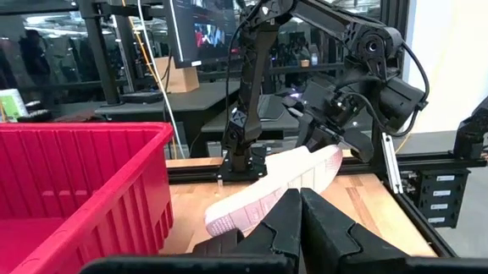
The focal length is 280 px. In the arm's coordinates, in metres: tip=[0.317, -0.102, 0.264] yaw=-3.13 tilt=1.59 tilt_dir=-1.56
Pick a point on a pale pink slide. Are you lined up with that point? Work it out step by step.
Pale pink slide: at (300, 168)
Going straight down, the gripper lands: below the picture
Error right in the picture ≈ 0.028 m
Error up in the picture ≈ 0.306 m
Picture right, in the arm's axes = (cos(yaw), sin(yaw)) = (cos(-3.13), sin(-3.13)) = (-1.000, -0.012)
Picture up, in the arm's axes = (-sin(yaw), cos(yaw)) = (0.012, -1.000)
Move = error right * picture right + error up * picture up = 0.028 * (-1.000, -0.012) + 0.306 * (0.012, -1.000) = (-0.024, -0.306) m
Target = tip + move = (0.317, -0.102) + (-0.024, -0.306) = (0.293, -0.408) m
Distance to move = sqrt((-0.024)^2 + (-0.306)^2) = 0.307 m
Lined up (within 0.02 m)? 0.307 >= 0.02, so no
